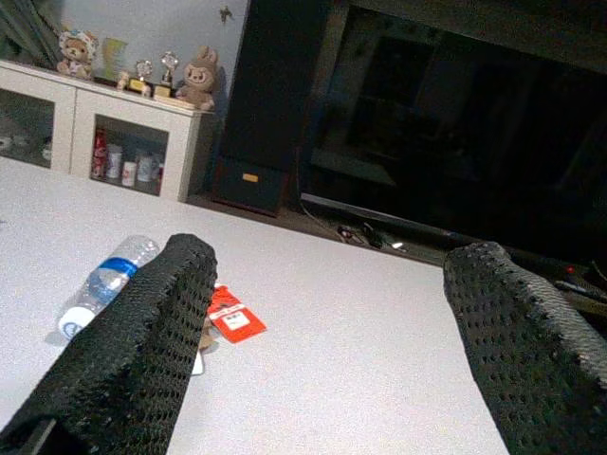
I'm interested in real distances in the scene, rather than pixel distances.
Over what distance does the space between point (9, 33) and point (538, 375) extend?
1915 millimetres

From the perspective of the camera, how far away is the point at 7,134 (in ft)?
4.21

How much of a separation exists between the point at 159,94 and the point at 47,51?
18.42 inches

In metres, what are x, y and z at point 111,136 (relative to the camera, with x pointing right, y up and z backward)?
(-0.638, 0.280, -1.248)

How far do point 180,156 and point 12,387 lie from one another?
1.00 m

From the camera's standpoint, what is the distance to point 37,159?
4.279 ft

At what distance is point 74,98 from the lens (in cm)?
116.9

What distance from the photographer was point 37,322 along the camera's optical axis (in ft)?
1.21

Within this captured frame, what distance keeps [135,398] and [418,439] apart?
0.36m

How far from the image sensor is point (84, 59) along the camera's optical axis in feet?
4.54

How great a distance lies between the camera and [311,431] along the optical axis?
327 millimetres

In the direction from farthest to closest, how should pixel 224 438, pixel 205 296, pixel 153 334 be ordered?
pixel 224 438
pixel 205 296
pixel 153 334

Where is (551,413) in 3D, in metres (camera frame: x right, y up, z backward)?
(0.041, -0.032, -0.063)

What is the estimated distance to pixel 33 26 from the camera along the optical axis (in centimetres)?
140.8

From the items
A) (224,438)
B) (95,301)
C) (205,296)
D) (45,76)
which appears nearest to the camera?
(205,296)

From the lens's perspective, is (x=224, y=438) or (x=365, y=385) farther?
(x=365, y=385)

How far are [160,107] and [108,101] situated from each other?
0.532 feet

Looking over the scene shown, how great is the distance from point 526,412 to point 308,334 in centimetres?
42.1

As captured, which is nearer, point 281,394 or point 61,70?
point 281,394

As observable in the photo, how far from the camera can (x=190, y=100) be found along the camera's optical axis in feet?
4.66

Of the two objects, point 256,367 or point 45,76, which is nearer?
point 256,367

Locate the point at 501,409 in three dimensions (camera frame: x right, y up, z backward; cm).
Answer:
(3.9, -3.8, -7.6)

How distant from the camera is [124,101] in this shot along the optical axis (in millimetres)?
1167
